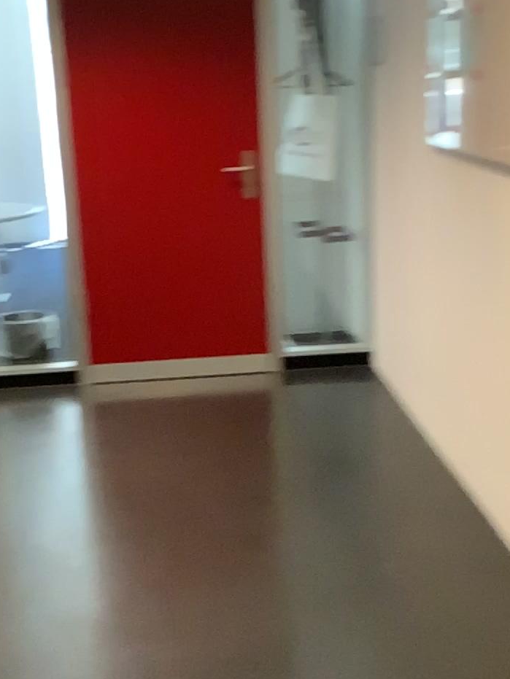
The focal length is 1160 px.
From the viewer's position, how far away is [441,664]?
3039 mm

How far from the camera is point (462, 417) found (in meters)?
3.96

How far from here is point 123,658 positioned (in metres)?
3.11

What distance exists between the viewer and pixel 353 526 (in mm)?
3947

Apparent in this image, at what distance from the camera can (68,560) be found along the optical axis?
376 cm

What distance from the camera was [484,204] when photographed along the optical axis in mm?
3693

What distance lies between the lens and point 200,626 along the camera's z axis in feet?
10.8

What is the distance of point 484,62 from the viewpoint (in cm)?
329

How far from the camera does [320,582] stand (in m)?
3.54
